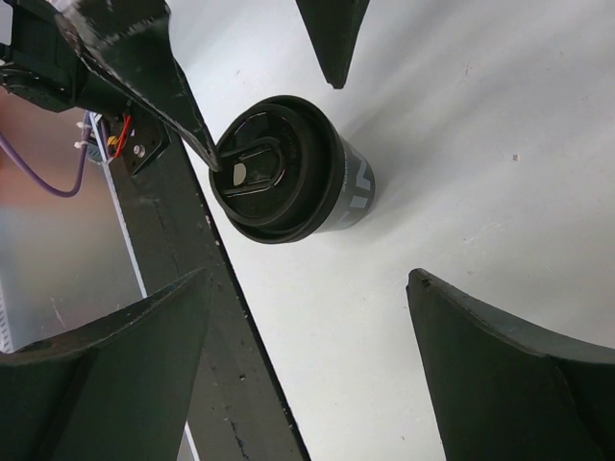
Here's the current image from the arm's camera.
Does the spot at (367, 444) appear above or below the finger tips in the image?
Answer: below
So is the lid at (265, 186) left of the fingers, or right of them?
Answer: left
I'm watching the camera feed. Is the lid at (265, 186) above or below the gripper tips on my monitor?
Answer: above
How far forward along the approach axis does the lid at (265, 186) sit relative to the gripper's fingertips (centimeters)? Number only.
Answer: 7.1
